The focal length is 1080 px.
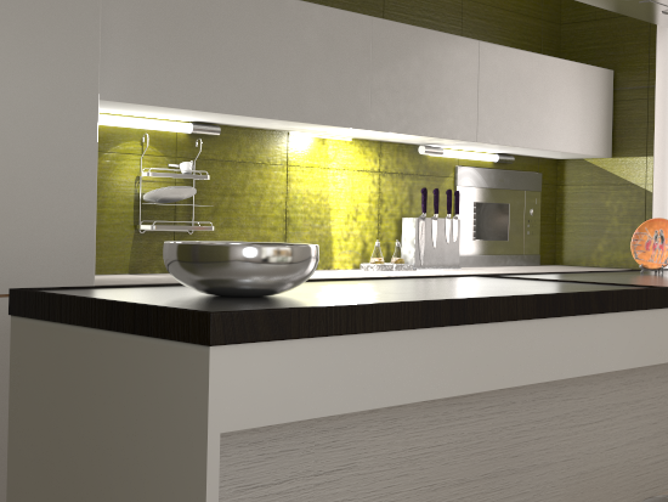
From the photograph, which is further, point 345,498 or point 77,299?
point 345,498

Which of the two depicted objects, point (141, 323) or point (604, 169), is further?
point (604, 169)

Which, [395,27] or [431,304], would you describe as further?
[395,27]

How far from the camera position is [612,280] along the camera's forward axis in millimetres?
3141

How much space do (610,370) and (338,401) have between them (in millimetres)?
904

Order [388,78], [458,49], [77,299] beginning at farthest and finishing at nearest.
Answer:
[458,49] > [388,78] > [77,299]

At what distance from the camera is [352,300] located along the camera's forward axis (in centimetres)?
211

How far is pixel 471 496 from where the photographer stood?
253 centimetres

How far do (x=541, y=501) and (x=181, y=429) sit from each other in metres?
1.26

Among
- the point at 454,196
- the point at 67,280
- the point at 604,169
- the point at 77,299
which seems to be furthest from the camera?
the point at 604,169

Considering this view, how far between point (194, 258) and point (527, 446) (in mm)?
1080

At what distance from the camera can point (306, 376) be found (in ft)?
6.17

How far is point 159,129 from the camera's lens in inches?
149

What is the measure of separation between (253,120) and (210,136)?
0.23 m

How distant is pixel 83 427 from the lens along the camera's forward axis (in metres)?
2.01

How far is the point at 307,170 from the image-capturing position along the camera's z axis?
4307mm

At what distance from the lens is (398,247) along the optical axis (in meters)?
4.51

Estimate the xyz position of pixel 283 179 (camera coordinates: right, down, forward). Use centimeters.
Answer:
(-20, -28, 422)

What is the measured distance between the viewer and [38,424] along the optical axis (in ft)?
6.98

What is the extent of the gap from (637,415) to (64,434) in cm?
169

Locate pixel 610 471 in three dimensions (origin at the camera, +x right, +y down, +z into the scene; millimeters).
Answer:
(763, 607, 2950)

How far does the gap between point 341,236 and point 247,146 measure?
61cm

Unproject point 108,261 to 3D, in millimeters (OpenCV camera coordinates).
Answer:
(-759, 36, 3700)
